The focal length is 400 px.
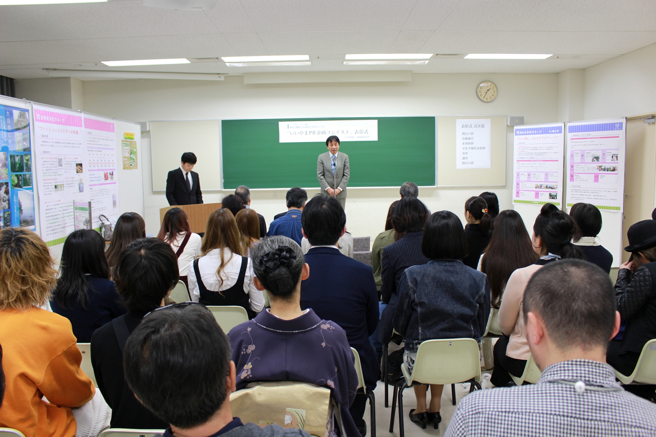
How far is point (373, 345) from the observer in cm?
270

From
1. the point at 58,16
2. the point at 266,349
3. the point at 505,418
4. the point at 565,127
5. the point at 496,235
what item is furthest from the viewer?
the point at 565,127

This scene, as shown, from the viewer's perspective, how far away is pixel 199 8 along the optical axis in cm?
326

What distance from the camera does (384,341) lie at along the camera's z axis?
2322 millimetres

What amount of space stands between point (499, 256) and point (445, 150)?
4.61 m

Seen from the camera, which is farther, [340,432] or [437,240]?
[437,240]

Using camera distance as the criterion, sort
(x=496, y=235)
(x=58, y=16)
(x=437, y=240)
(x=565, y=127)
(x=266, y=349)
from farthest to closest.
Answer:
1. (x=565, y=127)
2. (x=58, y=16)
3. (x=496, y=235)
4. (x=437, y=240)
5. (x=266, y=349)

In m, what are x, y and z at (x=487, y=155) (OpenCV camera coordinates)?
(2.66, -1.05, 6.76)

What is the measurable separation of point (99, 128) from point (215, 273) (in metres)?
3.93

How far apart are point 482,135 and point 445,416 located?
530cm

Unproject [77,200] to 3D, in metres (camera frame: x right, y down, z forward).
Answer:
(-2.93, -0.21, 4.73)

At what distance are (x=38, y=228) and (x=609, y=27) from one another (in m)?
6.39

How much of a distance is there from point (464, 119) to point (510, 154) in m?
1.00

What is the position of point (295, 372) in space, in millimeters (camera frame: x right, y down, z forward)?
(-95, 448, 1174)

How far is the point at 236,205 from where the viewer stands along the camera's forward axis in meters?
3.91

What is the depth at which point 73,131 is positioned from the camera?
4.69 m

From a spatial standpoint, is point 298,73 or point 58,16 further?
point 298,73

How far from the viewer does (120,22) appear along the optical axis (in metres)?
4.04

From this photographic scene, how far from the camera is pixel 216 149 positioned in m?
6.70

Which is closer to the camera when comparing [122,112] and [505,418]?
[505,418]

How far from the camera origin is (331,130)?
6.65 meters

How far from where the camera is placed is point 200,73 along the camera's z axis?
6.28m

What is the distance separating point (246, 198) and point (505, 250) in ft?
10.0
